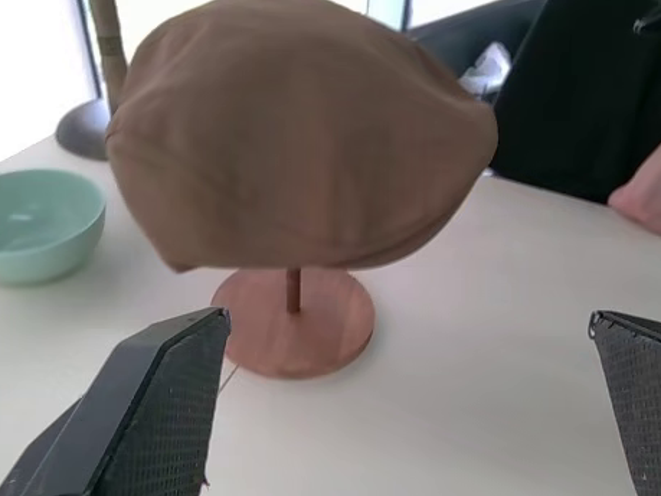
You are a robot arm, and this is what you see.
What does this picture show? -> A brown flat cap sits on a stand with a round base on a white table, seen between two dark gripper fingers.
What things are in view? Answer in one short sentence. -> In view are a brown cap on a round-based stand, a pale green bowl, a post with a round dark base, some dark items in the background and two gripper fingers.
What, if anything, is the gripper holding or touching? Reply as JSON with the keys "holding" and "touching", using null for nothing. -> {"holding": null, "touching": null}
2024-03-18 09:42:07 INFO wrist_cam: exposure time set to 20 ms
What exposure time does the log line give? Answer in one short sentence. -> The exposure time was set to 20 ms.
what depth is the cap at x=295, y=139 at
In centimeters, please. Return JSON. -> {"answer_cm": 29.7}
